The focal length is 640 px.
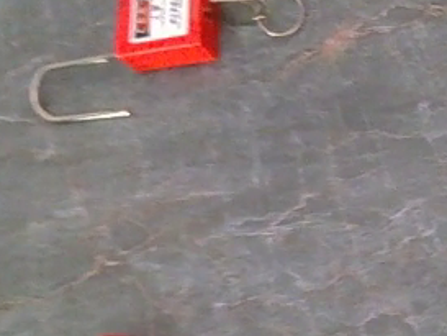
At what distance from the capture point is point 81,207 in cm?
32.8

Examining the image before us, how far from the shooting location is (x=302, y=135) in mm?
290

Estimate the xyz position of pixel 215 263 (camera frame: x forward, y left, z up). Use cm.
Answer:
(29.1, 0.3, -4.3)

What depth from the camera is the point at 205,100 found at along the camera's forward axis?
0.315 m

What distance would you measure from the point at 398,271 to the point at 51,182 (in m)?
0.182

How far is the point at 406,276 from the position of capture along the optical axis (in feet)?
0.835

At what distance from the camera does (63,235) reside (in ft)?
1.076

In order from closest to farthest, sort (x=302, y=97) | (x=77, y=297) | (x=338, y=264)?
(x=338, y=264), (x=302, y=97), (x=77, y=297)

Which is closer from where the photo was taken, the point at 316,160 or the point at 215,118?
the point at 316,160

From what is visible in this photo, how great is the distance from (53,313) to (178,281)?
0.069 m

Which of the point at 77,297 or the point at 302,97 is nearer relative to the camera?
the point at 302,97

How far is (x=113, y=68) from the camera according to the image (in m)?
0.342

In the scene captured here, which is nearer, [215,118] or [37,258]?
[215,118]

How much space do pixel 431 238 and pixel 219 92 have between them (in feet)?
0.400

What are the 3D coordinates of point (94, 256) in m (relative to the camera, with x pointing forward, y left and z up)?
(0.318, 0.062, -0.044)

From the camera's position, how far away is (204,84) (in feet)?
1.042

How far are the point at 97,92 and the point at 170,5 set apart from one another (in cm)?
6.2

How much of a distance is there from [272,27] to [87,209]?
126 mm

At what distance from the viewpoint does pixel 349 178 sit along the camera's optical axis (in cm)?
27.6

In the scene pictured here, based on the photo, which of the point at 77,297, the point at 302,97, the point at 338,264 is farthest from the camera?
the point at 77,297

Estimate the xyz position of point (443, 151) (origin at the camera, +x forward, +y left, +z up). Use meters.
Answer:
(0.262, -0.092, 0.007)

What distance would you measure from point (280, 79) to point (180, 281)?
104mm

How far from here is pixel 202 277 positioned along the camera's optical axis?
292mm
